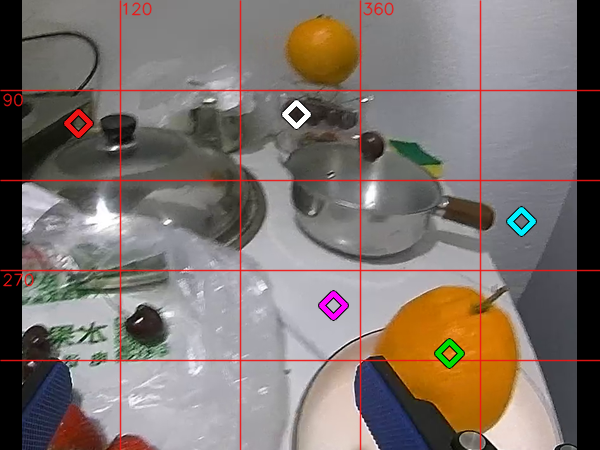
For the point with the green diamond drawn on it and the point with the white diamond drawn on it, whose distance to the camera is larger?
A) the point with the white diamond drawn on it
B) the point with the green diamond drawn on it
A
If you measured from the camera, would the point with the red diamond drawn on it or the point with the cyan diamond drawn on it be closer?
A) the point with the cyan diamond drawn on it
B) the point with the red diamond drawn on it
B
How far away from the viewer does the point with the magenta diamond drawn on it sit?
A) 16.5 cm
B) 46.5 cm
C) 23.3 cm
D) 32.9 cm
D
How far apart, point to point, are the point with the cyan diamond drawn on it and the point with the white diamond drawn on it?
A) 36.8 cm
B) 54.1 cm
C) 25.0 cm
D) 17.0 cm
B
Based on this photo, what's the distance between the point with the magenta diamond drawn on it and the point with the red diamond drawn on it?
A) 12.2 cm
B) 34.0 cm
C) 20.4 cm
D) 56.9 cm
D
